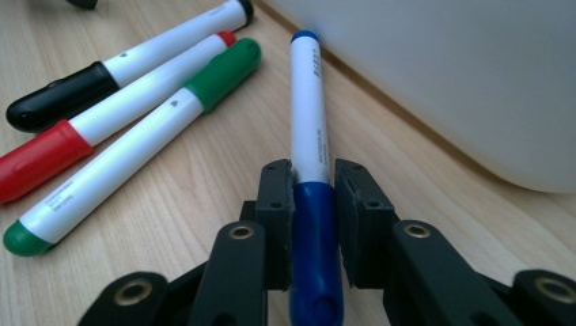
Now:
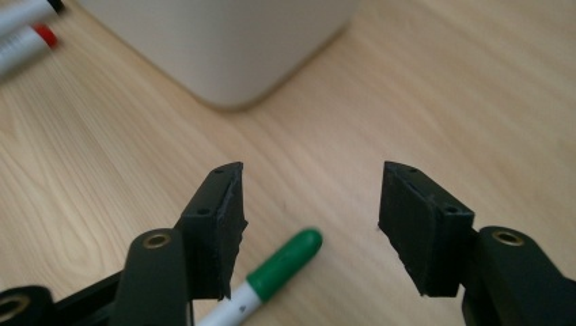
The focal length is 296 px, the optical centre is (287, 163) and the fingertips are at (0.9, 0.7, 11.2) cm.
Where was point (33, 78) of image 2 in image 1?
[224, 122]
